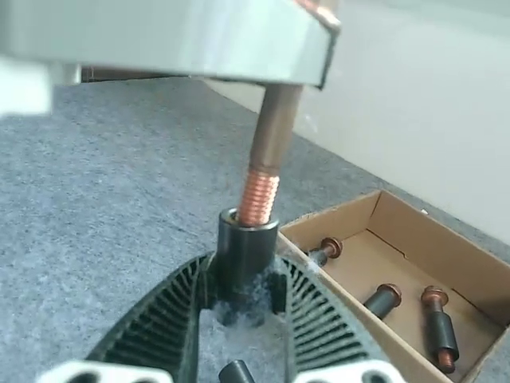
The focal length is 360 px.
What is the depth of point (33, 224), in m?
0.309
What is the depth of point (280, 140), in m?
0.102
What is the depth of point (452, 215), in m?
0.460
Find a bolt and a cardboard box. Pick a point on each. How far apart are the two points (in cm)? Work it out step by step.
Bolt: at (434, 298), depth ≈ 29.8 cm
Cardboard box: at (395, 245), depth ≈ 36.7 cm
Difference across the image ≈ 3.4 cm
Depth difference = 36.7 − 29.8 = 6.9 cm
Total distance = √(difference across the image² + depth difference²) = √(3.4² + 6.9²) = 7.7 cm
